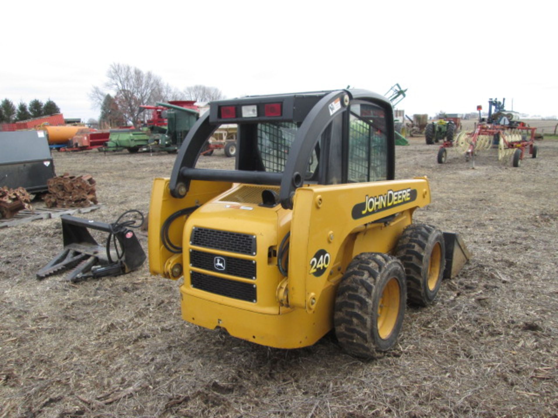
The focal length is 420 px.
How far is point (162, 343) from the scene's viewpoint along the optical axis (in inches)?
134

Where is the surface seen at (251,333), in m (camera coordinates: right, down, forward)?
(-0.17, 0.80, 2.71)

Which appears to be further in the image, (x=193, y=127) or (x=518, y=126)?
(x=518, y=126)

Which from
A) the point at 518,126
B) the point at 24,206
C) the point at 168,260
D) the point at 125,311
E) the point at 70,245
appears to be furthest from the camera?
the point at 518,126

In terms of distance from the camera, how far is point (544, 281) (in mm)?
4383

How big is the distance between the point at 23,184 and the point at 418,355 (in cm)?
890

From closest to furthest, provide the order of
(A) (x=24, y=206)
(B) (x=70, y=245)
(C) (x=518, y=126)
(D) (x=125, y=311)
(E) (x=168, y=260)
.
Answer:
(E) (x=168, y=260), (D) (x=125, y=311), (B) (x=70, y=245), (A) (x=24, y=206), (C) (x=518, y=126)

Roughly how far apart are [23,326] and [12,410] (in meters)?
1.25

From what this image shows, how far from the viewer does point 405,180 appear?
3.84 meters

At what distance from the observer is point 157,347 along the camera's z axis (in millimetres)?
3328

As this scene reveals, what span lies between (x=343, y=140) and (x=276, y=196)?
0.64 metres

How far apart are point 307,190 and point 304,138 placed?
0.34 m

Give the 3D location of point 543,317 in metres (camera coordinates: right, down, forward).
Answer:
(2.27, 0.93, 3.64)

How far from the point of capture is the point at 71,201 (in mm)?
8898

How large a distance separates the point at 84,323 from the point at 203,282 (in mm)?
1543

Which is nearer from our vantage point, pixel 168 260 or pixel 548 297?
pixel 168 260

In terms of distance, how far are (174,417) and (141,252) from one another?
2786 mm

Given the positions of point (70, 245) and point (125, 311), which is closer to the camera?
point (125, 311)

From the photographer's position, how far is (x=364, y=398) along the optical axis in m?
2.61

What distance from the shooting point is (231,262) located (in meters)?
2.77

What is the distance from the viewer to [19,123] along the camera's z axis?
32656 mm

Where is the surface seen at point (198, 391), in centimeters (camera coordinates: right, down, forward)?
(-52, 117, 273)

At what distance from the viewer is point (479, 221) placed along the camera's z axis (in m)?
6.95
